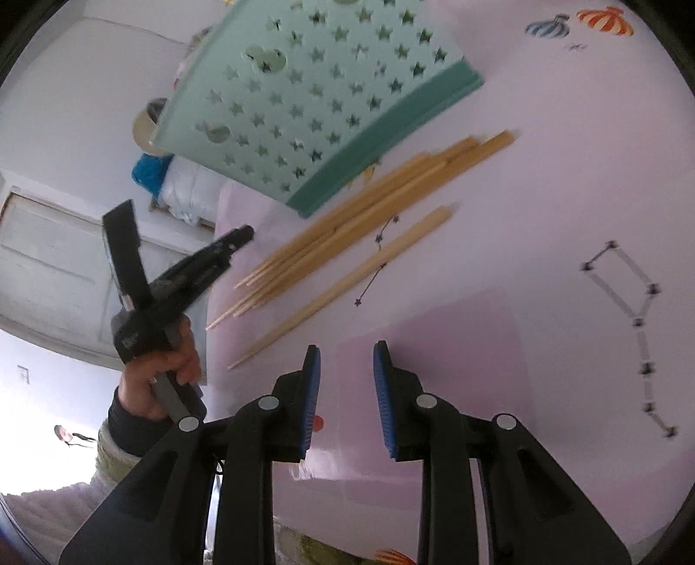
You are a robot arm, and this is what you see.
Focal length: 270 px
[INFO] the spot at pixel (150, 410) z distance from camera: 16.8 cm
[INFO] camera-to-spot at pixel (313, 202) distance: 20.0 cm
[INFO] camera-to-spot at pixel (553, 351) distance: 6.6 cm
